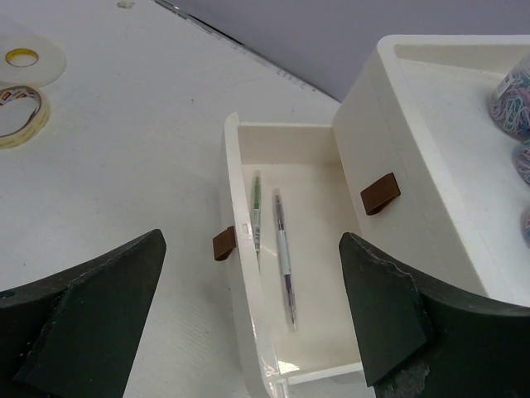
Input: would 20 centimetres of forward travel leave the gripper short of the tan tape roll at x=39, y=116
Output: yes
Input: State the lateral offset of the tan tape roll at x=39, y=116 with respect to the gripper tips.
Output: 29.8 centimetres to the left
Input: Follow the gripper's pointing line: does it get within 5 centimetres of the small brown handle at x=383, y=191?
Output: no
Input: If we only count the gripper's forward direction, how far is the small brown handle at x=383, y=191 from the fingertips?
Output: around 8.8 centimetres
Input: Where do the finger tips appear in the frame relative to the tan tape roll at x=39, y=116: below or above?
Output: below
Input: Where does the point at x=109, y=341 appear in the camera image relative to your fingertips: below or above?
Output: below
